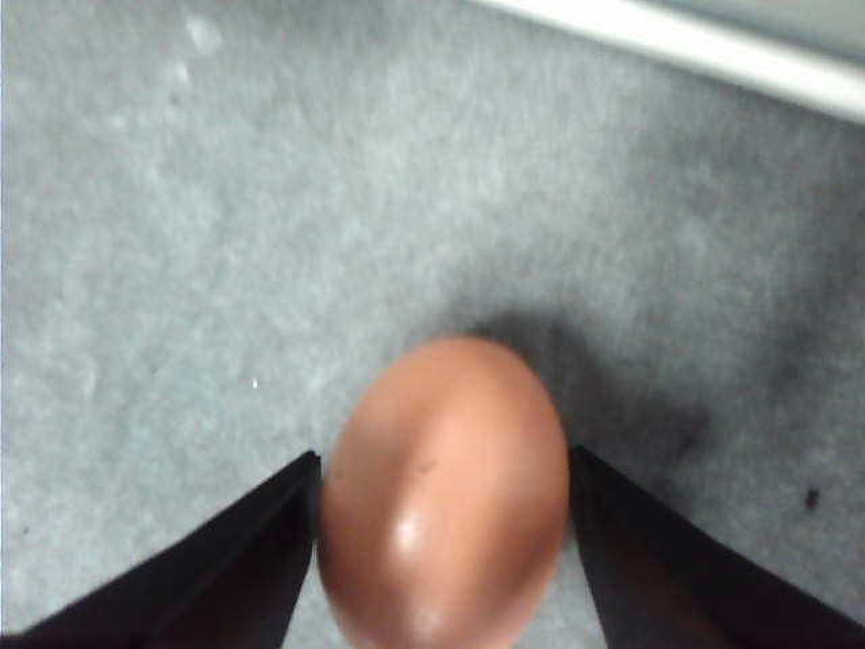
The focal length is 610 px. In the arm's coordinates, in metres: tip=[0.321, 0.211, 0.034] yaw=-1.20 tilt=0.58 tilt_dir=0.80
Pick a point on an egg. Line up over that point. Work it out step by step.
Egg: at (442, 506)
Spot straight below the gripper: (448, 469)
Offset right in the image ≈ 0.007 m
Offset up in the image ≈ -0.003 m
Image right, in the arm's axes = (cos(yaw), sin(yaw)) = (cos(-1.20), sin(-1.20)) = (0.362, -0.932)
Image up, in the arm's axes = (-sin(yaw), cos(yaw)) = (0.932, 0.362)
Move = offset right × image right + offset up × image up = 0.007 × (0.362, -0.932) + (-0.003) × (0.932, 0.362) = (0.000, -0.008) m
Goal = tip + move = (0.321, 0.211) + (0.000, -0.008) = (0.321, 0.203) m
Length of the move = √(0.000² + (-0.008)²) = 0.008 m
Lined up before moving (within 0.02 m)? 0.008 < 0.02, so yes
